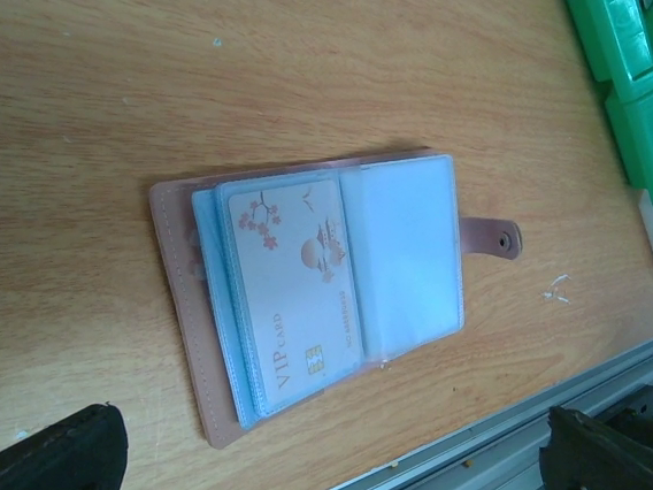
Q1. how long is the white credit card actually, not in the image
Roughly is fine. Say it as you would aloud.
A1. Eighty-eight millimetres.

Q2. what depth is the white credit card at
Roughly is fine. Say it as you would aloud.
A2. One hundred eighty-two millimetres.

